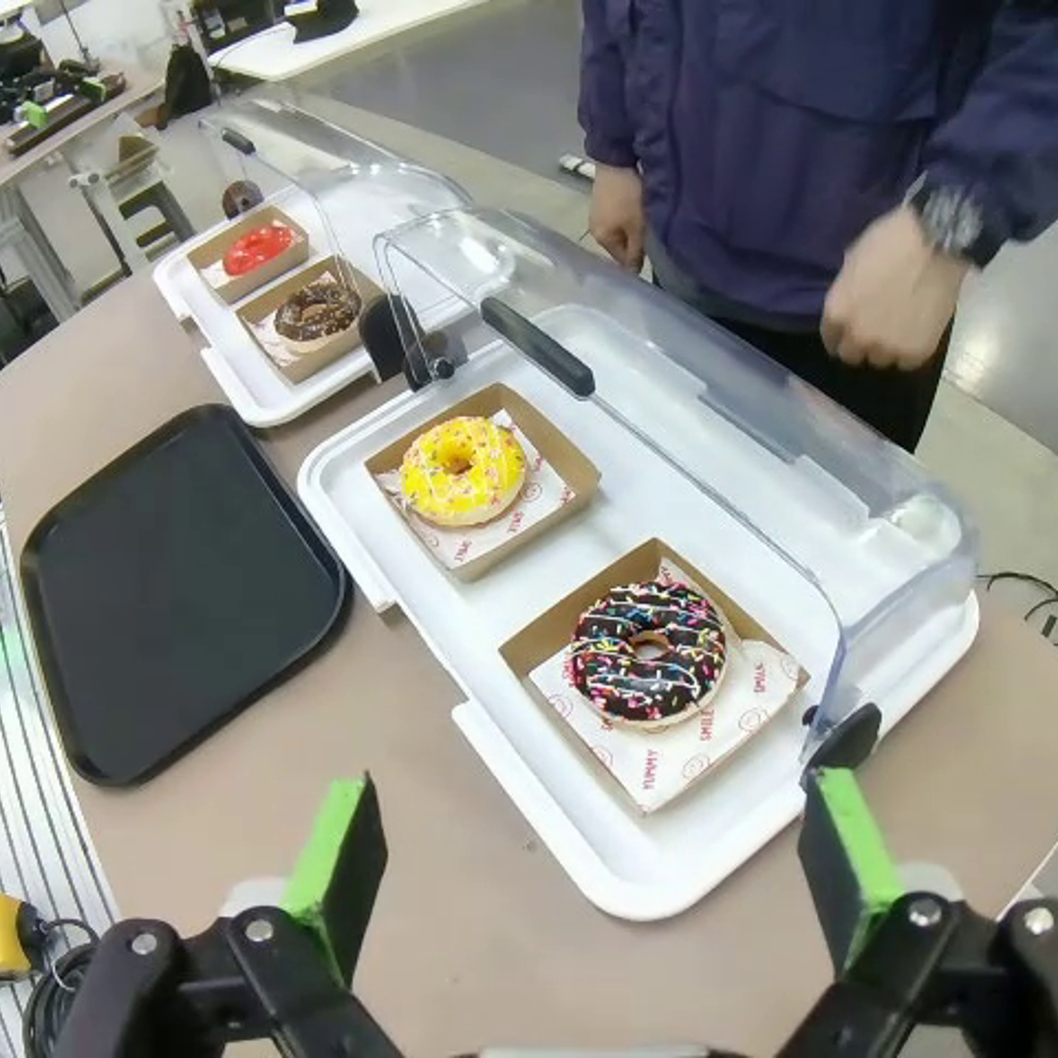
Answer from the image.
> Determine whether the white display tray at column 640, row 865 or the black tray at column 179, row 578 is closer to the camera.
The white display tray.
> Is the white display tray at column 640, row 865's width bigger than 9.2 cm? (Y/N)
Y.
